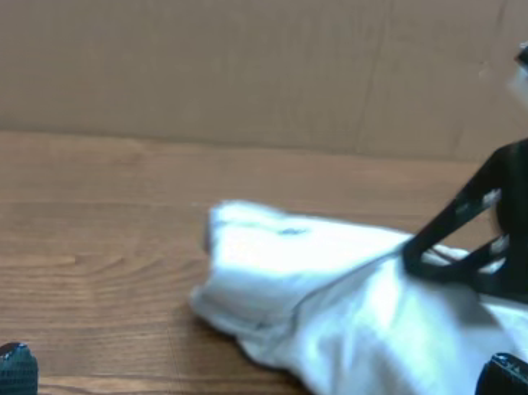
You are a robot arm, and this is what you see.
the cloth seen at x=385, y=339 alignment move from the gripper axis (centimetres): right by 7, down by 10
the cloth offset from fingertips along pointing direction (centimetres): 12
